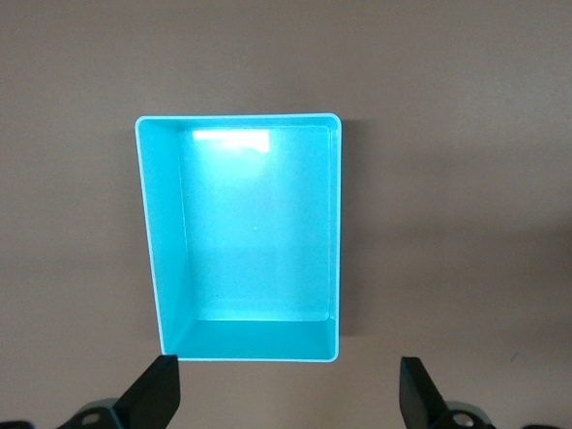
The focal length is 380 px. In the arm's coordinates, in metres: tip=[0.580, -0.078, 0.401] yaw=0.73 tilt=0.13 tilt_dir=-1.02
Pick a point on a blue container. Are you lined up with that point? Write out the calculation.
Blue container: pixel (242, 189)
Spot straight below the gripper: (311, 220)
Error right in the image ≈ -0.102 m
Error up in the image ≈ 0.048 m
Image right, in the arm's axes = (cos(yaw), sin(yaw)) = (cos(0.73), sin(0.73)) = (0.745, 0.667)
Image up, in the arm's axes = (-sin(yaw), cos(yaw)) = (-0.667, 0.745)
Move = error right * image right + error up * image up = -0.102 * (0.745, 0.667) + 0.048 * (-0.667, 0.745) = (-0.108, -0.032) m
Goal = tip + move = (0.580, -0.078) + (-0.108, -0.032) = (0.472, -0.110) m
Length of the move = sqrt((-0.108)^2 + (-0.032)^2) = 0.113 m
Lined up (within 0.02 m)? 0.113 >= 0.02, so no
